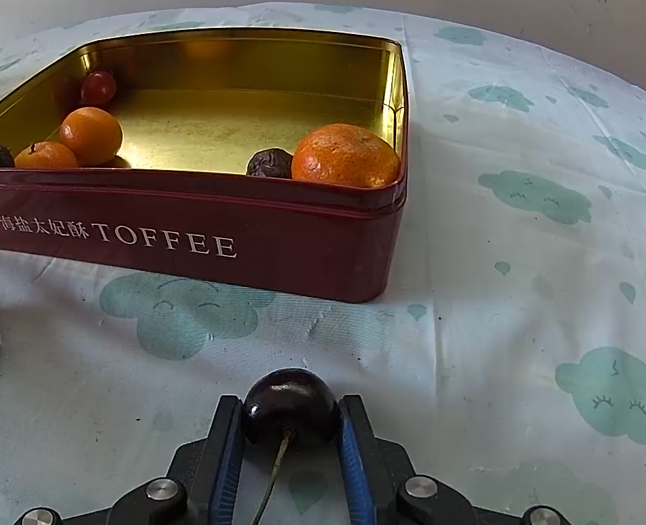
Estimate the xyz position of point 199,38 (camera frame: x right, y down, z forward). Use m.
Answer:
(-0.083, -0.160, 0.256)

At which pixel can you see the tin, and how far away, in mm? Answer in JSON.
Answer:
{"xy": [182, 243], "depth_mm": 149}

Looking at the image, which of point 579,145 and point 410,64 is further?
point 410,64

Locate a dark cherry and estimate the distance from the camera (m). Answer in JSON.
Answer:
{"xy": [290, 408], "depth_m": 0.106}

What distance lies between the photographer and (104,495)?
101 mm

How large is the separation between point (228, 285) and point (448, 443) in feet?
0.328

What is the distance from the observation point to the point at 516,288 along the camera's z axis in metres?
0.167

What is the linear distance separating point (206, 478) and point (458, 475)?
0.260ft

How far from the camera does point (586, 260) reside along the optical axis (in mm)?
184

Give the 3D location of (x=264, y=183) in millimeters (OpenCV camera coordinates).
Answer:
(-17, -24, 125)

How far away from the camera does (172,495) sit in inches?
2.72

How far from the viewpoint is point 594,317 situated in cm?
15.9

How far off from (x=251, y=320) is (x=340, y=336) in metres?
0.033

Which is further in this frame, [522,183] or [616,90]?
[616,90]

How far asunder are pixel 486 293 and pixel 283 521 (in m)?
0.117

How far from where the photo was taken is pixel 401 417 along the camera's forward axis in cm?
12.7

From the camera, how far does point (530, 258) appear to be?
181mm

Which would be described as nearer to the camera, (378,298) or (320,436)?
(320,436)

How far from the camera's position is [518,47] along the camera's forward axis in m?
0.437
